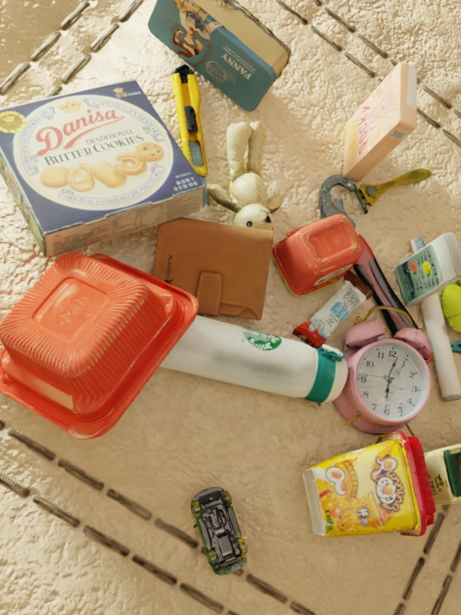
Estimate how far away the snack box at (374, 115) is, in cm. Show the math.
Edge pixels: (416, 83), (342, 169)
Actual size across the line of sight ≈ 14.4 cm
Size in the image = √((416 - 342)² + (169 - 83)²) = 113 px
Focal length ≈ 780 px
Distance = focal length · actual size / size in the image = 780 · 14.4 / 113 = 99.4 cm
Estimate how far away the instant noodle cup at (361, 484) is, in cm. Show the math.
Edge pixels: (304, 484), (431, 485)
Actual size across the line of sight ≈ 14.2 cm
Size in the image = √((431 - 304)² + (485 - 484)²) = 127 px
Distance = focal length · actual size / size in the image = 780 · 14.2 / 127 = 87.2 cm
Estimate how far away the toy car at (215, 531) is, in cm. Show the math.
Edge pixels: (205, 489), (232, 573)
Actual size across the line of sight ≈ 9.4 cm
Size in the image = √((232 - 205)² + (573 - 489)²) = 88 px
Distance = focal length · actual size / size in the image = 780 · 9.4 / 88 = 83.3 cm
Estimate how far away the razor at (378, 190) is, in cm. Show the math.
Edge pixels: (361, 204), (425, 168)
Actual size across the line of sight ≈ 9.9 cm
Size in the image = √((425 - 361)² + (204 - 168)²) = 73 px
Distance = focal length · actual size / size in the image = 780 · 9.9 / 73 = 105.8 cm
